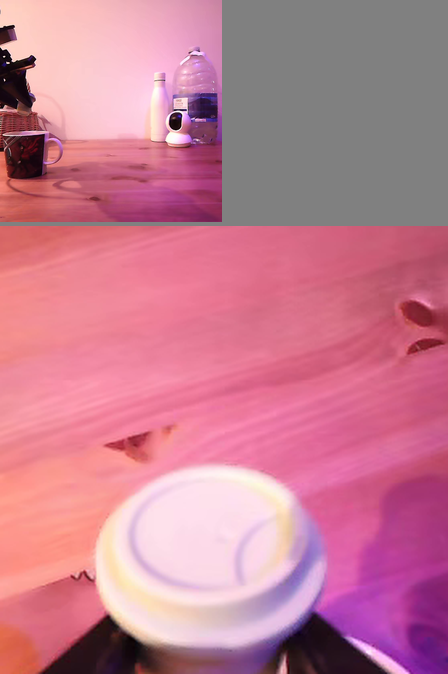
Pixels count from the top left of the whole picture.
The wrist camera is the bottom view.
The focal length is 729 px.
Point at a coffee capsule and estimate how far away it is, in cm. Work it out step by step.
Position in the image: (211, 586)
Opposite edges: (133, 637), (324, 547)
Apparent span = √((324 − 133)² + (637 − 547)²) = 211 px
True span ≈ 3.0 cm
Distance = focal length × true span ÷ apparent span = 729 × 3.0 ÷ 211 = 10.4 cm
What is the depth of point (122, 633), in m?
0.118
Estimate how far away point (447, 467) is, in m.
0.298
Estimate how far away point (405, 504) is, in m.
0.289
